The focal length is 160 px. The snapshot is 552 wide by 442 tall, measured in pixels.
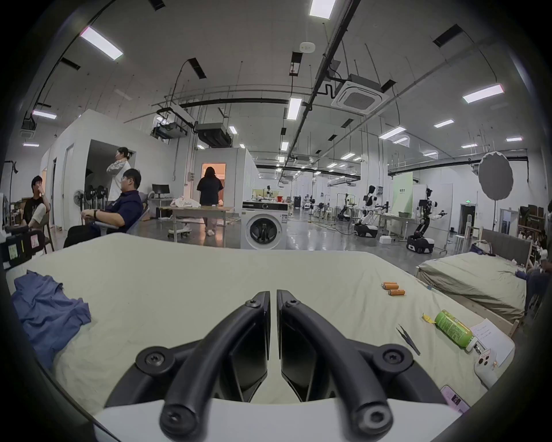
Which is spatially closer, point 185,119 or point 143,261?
point 143,261

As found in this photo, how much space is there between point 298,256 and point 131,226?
5.256 ft

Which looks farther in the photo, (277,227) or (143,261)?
(277,227)

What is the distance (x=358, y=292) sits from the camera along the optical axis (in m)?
0.522

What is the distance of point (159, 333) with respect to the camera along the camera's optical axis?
260mm

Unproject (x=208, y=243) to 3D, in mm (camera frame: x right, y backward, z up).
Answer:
(-1298, -2951, -416)

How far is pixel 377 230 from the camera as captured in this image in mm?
4265

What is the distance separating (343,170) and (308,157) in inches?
78.89

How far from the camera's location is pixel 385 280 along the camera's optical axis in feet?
2.003

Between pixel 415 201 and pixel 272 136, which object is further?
pixel 272 136

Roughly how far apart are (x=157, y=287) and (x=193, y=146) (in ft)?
24.376

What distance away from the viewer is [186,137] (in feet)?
18.581

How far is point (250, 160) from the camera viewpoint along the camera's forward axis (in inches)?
293.81

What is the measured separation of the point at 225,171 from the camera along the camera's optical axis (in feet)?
22.001

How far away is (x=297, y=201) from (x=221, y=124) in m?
4.833

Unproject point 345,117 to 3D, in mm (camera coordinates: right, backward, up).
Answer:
(3341, -6412, 5018)

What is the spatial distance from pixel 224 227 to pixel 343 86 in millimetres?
3478

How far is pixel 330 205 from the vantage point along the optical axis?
785.7 cm

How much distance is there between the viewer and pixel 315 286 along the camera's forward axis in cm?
57.9

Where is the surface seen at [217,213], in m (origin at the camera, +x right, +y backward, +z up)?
(-0.765, -2.041, 0.096)

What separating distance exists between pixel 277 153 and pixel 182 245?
338.18 inches

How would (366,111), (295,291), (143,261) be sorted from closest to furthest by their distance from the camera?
(295,291), (143,261), (366,111)

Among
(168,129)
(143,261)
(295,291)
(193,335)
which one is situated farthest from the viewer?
(168,129)
